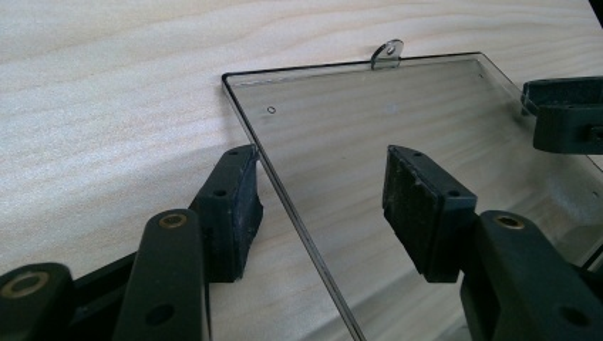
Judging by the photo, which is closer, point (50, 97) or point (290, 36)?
point (50, 97)

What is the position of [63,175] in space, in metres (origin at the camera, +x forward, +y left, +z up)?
(0.089, 0.069, -0.001)

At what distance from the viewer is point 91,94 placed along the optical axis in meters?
0.10

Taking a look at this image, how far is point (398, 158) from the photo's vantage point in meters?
0.09

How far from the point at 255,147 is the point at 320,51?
0.241 feet

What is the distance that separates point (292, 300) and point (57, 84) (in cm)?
10.3

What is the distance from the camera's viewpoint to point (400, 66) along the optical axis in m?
0.17

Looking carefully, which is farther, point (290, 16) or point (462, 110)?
point (462, 110)

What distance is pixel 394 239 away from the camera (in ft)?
0.45

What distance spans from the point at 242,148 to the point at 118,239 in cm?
4.5

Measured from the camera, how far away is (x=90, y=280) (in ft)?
0.20

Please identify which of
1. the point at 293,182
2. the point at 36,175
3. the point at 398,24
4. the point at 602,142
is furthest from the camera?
the point at 398,24

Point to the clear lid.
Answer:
[398, 134]

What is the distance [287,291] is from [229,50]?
0.316 ft

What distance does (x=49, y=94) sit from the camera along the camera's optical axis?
0.303 feet

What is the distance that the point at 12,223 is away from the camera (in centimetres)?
8.1

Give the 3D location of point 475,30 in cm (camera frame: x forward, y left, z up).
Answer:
(22.1, -12.6, 10.1)

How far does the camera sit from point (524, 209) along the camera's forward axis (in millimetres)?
188
